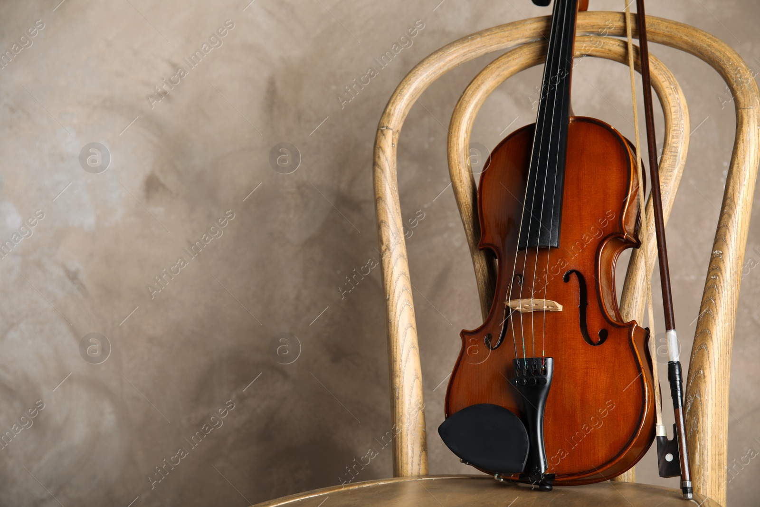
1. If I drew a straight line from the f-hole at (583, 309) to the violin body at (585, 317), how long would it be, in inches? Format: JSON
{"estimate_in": 0.3}
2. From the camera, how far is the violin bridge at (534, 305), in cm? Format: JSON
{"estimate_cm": 67.8}
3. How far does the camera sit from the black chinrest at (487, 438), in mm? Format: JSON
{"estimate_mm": 656}
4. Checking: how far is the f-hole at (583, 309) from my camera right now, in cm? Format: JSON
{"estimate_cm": 67.5}
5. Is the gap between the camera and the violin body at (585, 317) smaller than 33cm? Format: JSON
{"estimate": false}
